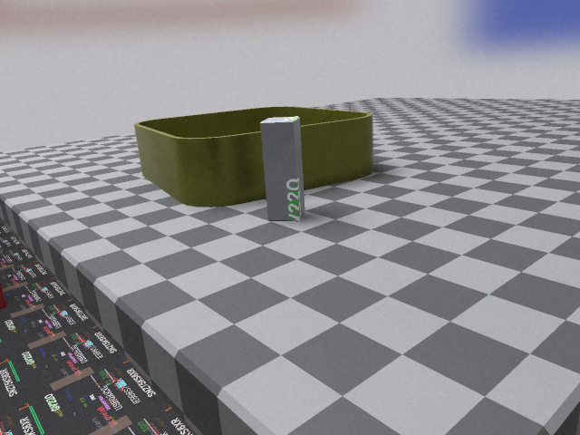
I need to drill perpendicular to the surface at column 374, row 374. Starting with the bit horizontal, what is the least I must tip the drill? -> 90°
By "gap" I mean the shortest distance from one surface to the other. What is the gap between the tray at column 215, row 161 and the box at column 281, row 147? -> 3.2 centimeters
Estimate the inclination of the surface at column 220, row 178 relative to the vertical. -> 0°
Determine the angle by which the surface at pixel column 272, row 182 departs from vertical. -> 0°
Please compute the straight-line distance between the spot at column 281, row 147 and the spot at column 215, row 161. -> 6.1 centimeters
